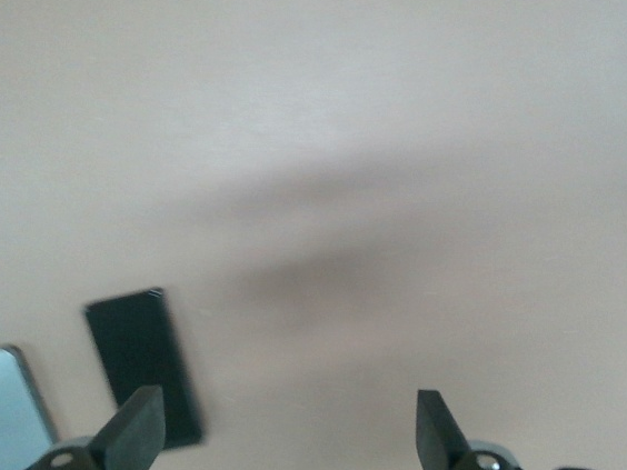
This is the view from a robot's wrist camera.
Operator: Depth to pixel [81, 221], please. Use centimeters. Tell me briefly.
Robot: The distance between the lens and pixel [81, 221] is 37.7cm.
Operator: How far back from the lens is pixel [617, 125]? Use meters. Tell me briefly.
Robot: The estimated depth of pixel [617, 125] from the camera is 0.375m.
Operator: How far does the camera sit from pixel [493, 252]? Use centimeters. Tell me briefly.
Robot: Pixel [493, 252] sits 39.3cm from the camera.
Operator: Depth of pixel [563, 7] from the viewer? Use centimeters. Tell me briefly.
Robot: Along the camera's viewing axis, pixel [563, 7] is 35.6cm out.
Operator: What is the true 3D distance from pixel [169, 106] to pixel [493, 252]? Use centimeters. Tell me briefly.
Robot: The straight-line distance between pixel [169, 106] and pixel [493, 252] is 31.3cm.
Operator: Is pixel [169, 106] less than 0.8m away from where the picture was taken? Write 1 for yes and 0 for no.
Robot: 1
